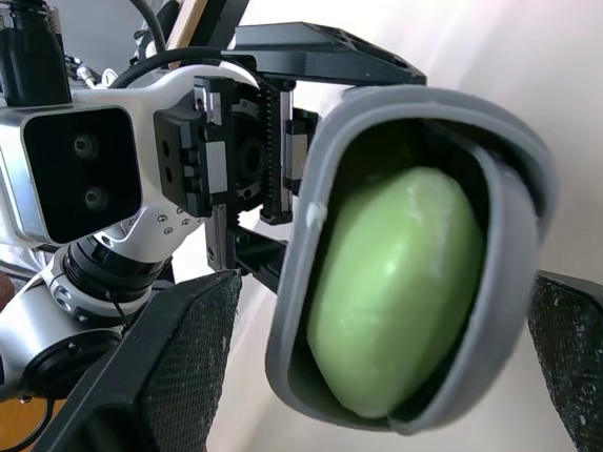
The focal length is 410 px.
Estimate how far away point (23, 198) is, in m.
0.13
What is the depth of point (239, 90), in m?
0.15
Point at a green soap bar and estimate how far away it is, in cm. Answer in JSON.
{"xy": [401, 273], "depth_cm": 5.9}
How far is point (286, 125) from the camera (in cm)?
15.7
